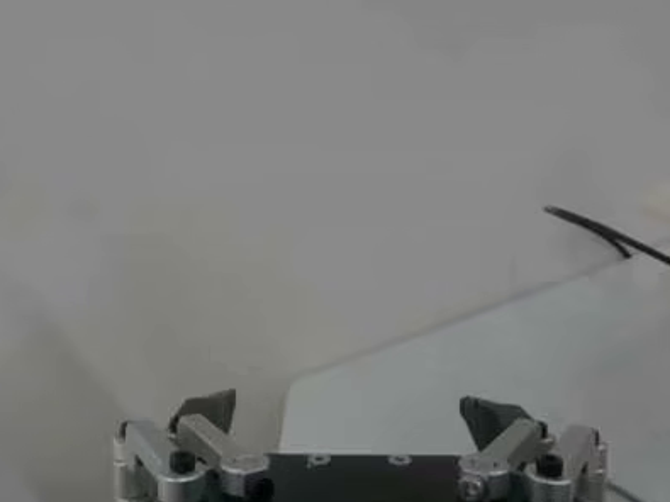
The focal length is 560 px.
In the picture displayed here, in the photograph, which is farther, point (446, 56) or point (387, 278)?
point (387, 278)

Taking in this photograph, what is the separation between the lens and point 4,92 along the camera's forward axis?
622 millimetres

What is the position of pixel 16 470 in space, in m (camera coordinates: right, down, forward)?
(-0.372, 0.256, 0.627)

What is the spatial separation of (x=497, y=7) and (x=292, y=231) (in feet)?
1.09

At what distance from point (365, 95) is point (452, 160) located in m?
0.12

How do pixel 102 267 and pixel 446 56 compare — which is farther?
pixel 102 267

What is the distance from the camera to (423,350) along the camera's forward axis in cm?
67.2

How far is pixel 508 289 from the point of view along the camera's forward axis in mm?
702

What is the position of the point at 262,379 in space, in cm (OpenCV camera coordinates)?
(-9.7, 16.9, 73.1)

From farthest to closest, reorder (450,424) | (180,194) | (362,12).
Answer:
(180,194)
(362,12)
(450,424)

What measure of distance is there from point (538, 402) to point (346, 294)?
26.9cm

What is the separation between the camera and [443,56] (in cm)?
62.0

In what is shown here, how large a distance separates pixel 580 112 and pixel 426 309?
289 mm

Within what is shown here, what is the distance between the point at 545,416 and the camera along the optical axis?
1.600 feet

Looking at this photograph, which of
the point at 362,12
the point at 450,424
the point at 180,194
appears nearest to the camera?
the point at 450,424

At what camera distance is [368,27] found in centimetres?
61.0

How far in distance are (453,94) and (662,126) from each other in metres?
0.24

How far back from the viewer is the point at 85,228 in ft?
2.19

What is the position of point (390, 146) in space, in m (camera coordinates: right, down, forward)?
(0.064, -0.119, 0.647)

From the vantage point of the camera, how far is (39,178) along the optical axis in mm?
650

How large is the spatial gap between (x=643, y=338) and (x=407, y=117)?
0.33 metres

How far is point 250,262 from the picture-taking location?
26.91 inches

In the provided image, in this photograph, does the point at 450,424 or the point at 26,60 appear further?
the point at 26,60
